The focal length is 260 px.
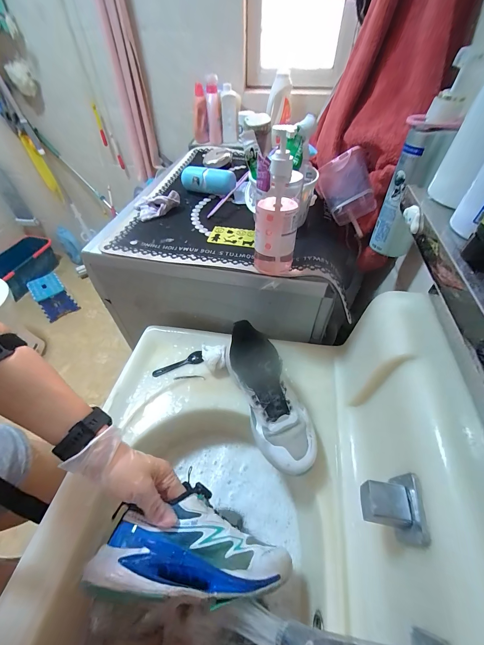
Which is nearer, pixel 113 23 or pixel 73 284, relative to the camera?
pixel 113 23

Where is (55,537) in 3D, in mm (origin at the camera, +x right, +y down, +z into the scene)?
(-253, 292, 355)

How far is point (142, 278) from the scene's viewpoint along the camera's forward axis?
539 mm

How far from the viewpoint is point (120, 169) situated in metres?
1.729

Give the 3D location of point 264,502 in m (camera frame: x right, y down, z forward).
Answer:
(0.039, 0.316, 0.459)

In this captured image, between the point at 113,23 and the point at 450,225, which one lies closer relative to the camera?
the point at 450,225

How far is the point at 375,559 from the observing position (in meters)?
0.353

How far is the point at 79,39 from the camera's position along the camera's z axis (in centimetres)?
125.7

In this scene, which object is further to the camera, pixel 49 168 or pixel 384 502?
pixel 49 168

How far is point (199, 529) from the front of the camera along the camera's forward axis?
1.031ft

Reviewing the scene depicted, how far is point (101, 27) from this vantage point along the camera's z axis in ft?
3.914

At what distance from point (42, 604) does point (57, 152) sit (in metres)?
2.220

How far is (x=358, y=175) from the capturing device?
53.5 centimetres

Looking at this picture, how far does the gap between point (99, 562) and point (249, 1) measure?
5.801 ft

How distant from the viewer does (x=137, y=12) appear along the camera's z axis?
49.58 inches

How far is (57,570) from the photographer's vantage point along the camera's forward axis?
33.8 centimetres

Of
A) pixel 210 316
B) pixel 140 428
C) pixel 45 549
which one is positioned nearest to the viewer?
pixel 45 549

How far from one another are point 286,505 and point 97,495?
30.5 centimetres

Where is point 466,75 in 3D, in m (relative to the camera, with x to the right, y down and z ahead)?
(0.258, -0.283, 0.301)

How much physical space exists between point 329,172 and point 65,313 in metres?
1.800

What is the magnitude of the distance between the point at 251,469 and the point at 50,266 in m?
2.221

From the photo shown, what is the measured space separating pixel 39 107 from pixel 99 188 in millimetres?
481

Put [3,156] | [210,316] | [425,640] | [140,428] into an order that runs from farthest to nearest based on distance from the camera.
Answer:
[3,156] > [210,316] > [140,428] > [425,640]
